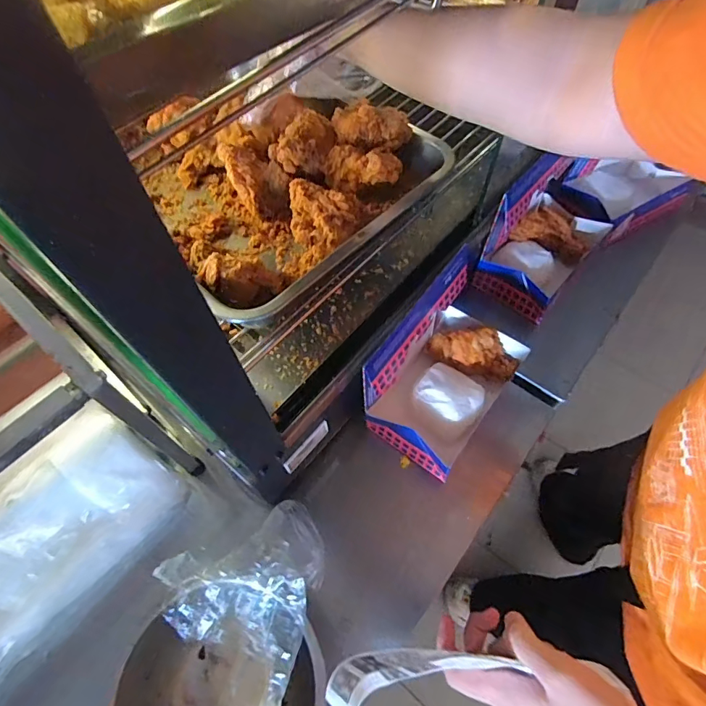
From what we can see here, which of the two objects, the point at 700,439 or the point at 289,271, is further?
the point at 289,271

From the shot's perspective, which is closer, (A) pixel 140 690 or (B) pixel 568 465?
(A) pixel 140 690

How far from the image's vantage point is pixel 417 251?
1.621ft

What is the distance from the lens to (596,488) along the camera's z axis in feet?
3.89

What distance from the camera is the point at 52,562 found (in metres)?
0.42

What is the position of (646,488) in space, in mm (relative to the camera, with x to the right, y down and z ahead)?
(219, 101, 322)

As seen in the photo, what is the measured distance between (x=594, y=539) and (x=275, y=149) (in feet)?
4.05

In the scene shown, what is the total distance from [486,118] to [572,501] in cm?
116.8

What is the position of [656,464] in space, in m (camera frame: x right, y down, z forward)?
(0.218, 0.080, 0.310)

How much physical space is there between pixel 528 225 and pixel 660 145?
0.36 meters

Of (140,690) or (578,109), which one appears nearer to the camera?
(578,109)

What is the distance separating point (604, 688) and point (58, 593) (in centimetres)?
46.9

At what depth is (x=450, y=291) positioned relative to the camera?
1.509 ft

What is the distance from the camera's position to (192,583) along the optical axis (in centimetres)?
37.6

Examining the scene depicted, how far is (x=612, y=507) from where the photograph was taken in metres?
1.16

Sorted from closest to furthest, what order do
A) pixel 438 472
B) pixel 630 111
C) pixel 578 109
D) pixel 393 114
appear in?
pixel 630 111 → pixel 578 109 → pixel 393 114 → pixel 438 472

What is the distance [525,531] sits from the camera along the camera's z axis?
1185 mm

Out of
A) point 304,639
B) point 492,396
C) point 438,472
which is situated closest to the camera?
point 304,639

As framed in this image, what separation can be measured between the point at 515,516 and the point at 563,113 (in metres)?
1.15

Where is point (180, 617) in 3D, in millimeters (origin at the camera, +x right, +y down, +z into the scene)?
(-145, 224, 364)

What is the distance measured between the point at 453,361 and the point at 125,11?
0.42m

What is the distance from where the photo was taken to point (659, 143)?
0.24 meters

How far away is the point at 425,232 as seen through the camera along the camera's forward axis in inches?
20.07
